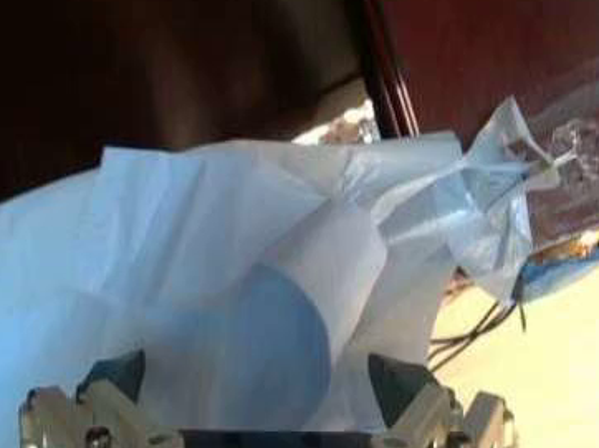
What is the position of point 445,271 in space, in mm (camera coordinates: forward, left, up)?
(266, -68, -17)

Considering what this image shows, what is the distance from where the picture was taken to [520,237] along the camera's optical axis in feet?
0.881

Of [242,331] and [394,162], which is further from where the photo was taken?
[394,162]

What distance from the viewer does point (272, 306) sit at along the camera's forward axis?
0.219 m

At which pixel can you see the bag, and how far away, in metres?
[194,286], 0.249 metres

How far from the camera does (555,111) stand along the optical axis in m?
0.289

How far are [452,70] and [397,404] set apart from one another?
0.567ft

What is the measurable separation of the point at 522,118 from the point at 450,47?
0.153 feet

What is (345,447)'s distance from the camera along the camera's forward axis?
14.3cm

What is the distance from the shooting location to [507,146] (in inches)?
11.05

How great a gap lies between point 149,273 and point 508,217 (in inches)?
6.84

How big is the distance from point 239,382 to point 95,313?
0.091m

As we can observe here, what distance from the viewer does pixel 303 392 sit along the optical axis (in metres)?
0.210

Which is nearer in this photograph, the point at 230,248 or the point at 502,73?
the point at 230,248

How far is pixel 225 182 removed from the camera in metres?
0.251

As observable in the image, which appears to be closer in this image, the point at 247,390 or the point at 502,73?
the point at 247,390

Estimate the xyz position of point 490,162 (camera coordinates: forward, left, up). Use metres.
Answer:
(0.277, -0.093, 0.023)

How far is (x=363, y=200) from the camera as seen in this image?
0.824ft
